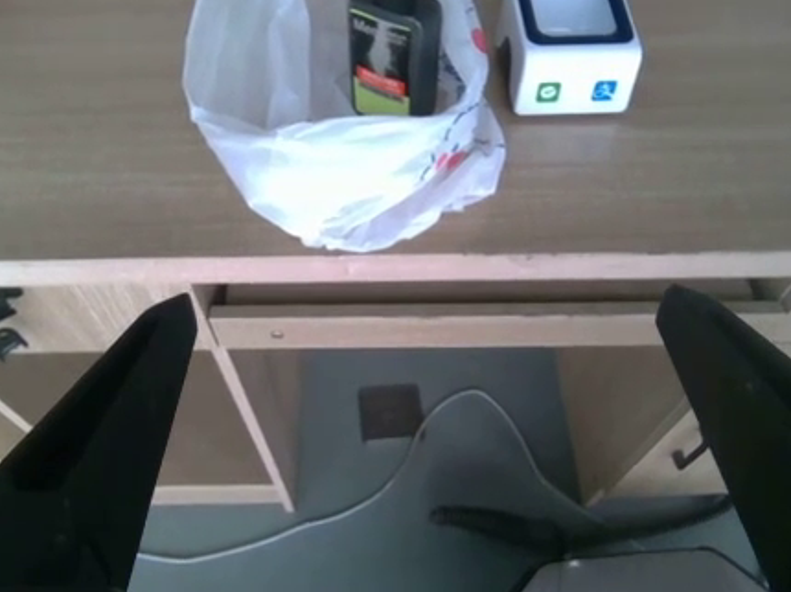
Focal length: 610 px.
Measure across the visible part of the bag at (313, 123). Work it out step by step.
True size ≈ 21.4 cm
Edges: (197, 123), (497, 123)
Size in pixels = 497 - 197 = 300 px
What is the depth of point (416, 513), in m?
1.011
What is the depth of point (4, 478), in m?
0.081
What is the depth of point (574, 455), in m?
1.038
